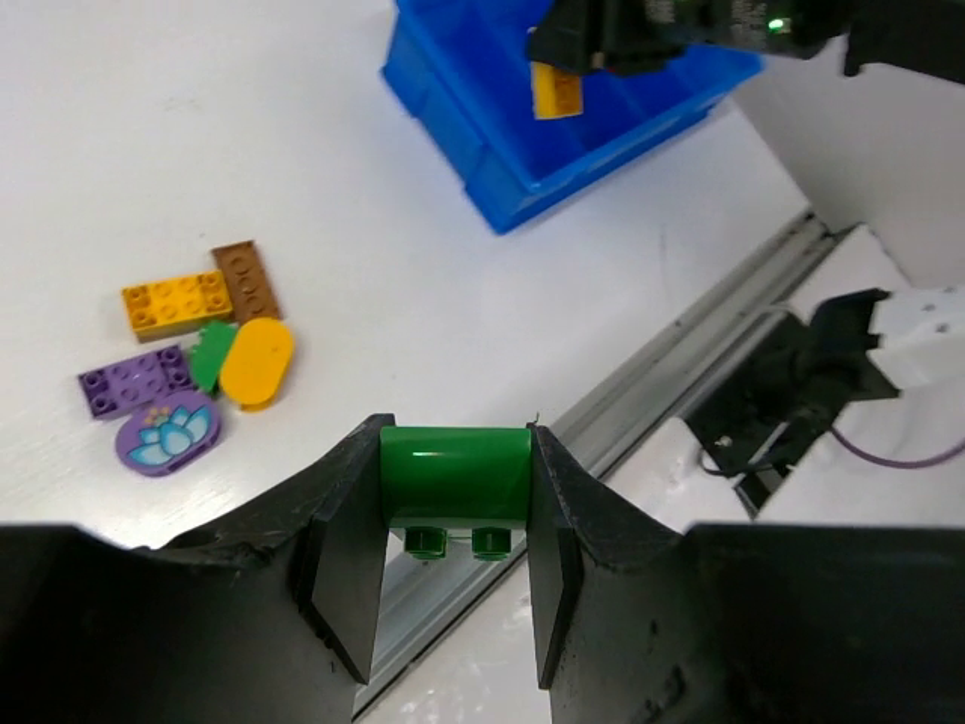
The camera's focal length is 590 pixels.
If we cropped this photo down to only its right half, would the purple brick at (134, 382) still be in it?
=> no
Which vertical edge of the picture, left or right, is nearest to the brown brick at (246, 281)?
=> left
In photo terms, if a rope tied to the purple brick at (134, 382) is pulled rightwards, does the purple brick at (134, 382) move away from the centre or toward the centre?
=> toward the centre
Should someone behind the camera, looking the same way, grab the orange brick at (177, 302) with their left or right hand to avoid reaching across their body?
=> left
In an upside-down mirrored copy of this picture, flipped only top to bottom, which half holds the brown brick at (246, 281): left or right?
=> left
